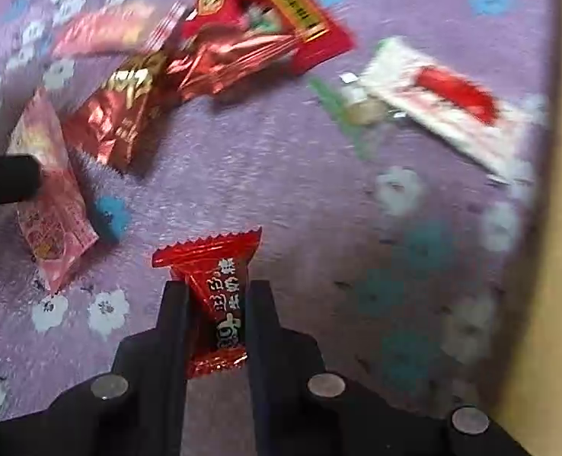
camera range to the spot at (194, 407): 0.165 metres.
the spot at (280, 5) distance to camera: 0.201 metres.
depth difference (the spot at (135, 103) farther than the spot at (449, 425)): 0.118 metres.
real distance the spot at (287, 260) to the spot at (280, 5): 0.117 metres.
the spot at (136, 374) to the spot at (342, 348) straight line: 0.098 metres.
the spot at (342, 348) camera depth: 0.167 metres.
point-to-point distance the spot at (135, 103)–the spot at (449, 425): 0.173 metres.
